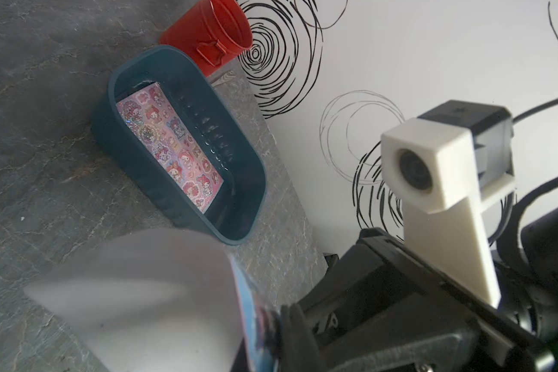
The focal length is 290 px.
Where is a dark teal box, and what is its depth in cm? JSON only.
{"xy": [134, 169], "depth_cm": 32.2}
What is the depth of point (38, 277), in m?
0.243
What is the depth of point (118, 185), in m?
0.329
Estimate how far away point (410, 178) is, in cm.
12.8
